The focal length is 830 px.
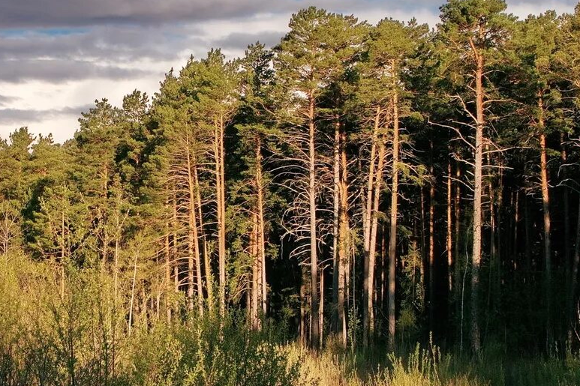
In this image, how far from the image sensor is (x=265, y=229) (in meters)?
49.4

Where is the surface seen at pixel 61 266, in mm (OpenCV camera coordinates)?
(-3233, 1036, 11574)

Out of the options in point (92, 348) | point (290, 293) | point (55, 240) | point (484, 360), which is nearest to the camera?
point (92, 348)

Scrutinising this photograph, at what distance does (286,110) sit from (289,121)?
0.64 meters

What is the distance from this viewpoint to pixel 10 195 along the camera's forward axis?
204 feet

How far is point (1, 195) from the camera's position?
203ft

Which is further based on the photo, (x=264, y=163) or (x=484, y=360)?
(x=264, y=163)

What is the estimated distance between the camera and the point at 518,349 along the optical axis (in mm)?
38120

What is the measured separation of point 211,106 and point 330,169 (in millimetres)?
7244

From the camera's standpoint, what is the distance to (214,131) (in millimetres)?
45389

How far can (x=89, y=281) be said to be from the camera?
10659mm

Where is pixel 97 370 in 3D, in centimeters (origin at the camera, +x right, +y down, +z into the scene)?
(-217, 200, 917)

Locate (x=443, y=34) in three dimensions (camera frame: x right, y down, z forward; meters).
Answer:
(5.99, -6.23, 34.26)

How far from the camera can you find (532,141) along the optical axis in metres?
38.8

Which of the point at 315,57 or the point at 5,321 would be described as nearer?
the point at 5,321

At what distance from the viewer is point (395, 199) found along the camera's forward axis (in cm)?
4058

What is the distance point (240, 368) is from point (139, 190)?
32450mm

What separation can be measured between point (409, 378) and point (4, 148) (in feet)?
164

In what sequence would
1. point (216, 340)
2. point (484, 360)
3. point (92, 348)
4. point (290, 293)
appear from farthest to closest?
point (290, 293), point (484, 360), point (216, 340), point (92, 348)

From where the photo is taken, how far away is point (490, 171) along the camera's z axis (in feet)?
146

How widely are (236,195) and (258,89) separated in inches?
234

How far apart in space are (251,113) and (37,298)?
113 ft

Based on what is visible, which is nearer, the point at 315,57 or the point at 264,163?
the point at 315,57
